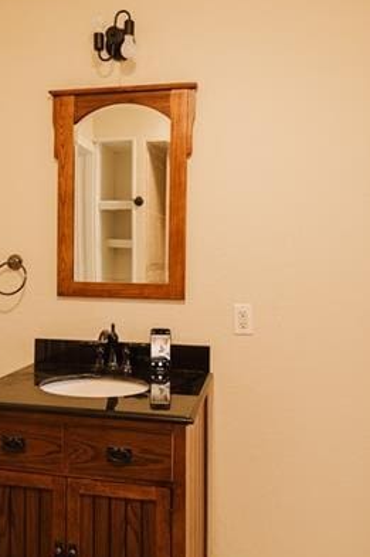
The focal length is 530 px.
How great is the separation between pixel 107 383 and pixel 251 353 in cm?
59

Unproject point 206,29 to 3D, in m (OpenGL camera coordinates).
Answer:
(0.08, 1.02, -2.14)

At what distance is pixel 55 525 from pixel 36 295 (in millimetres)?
987

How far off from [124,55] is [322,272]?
1186mm

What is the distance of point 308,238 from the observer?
2.11 metres

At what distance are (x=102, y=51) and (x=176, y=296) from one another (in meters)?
1.07

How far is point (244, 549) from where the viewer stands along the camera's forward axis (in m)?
2.20

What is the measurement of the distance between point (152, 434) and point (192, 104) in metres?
1.30

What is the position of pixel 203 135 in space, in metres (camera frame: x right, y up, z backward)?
(0.07, 0.59, -2.15)

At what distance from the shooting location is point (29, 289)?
231 cm

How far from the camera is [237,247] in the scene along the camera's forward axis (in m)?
2.15

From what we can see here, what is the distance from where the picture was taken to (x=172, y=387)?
1.89m

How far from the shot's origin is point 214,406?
2186 mm

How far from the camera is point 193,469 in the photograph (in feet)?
5.70

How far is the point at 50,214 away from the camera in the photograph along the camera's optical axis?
2282 millimetres

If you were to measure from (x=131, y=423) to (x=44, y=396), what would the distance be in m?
0.34

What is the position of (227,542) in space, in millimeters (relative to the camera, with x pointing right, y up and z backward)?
(169, -1075, -2211)

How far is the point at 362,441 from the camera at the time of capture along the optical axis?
2112 millimetres
